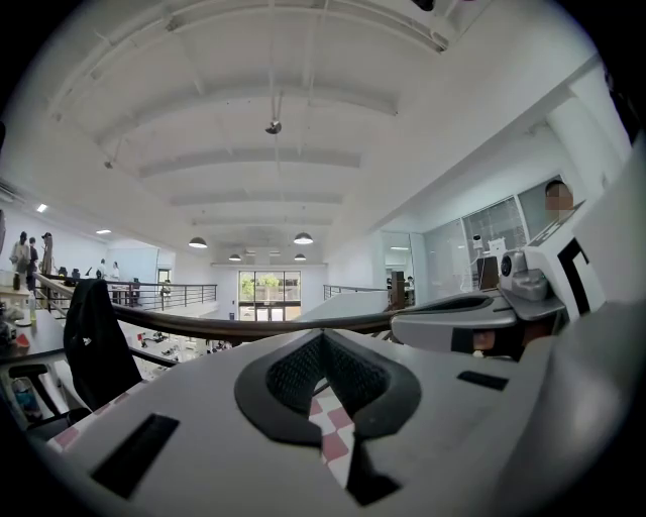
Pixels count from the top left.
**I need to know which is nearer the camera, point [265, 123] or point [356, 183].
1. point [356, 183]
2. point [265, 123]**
2

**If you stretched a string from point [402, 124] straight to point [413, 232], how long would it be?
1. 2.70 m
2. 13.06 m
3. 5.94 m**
1

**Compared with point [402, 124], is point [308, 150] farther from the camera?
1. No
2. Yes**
2

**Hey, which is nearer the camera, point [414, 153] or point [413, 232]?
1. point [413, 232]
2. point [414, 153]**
2

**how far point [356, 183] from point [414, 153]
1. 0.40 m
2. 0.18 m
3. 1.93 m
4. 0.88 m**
3

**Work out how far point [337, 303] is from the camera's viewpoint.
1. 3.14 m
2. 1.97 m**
2

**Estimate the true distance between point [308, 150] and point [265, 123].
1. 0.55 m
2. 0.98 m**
2

